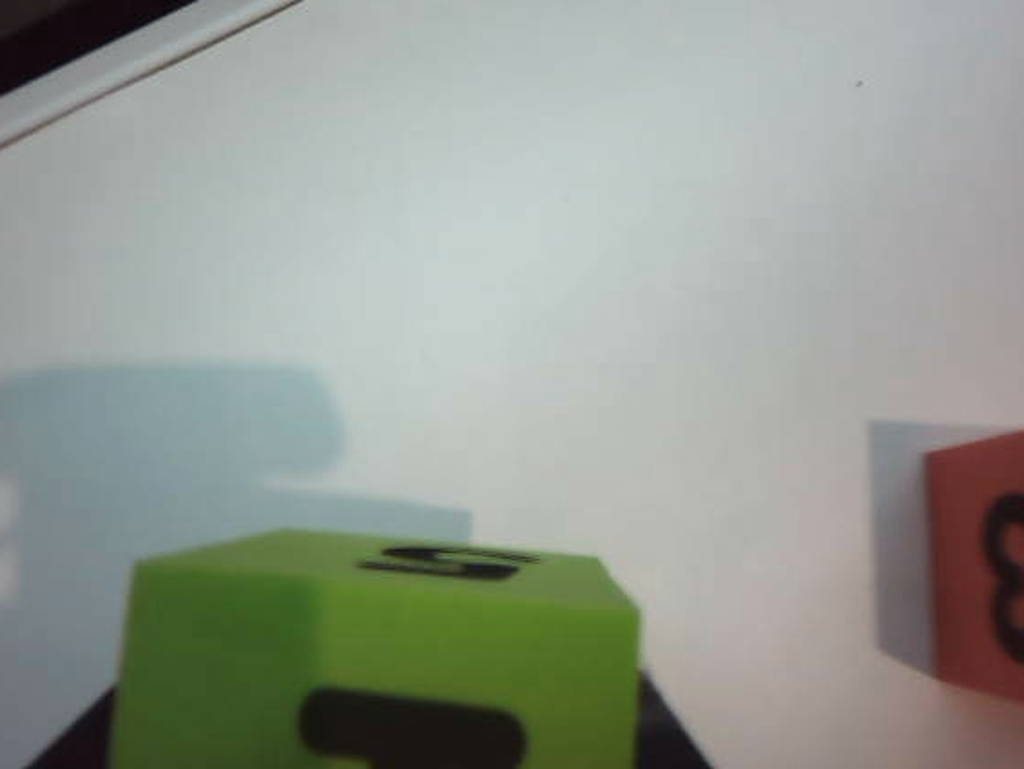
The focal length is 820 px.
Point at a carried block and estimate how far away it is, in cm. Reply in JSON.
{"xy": [374, 659], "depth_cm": 7.4}
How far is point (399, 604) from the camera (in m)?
0.075
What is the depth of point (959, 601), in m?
0.173
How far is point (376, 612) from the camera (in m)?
0.075
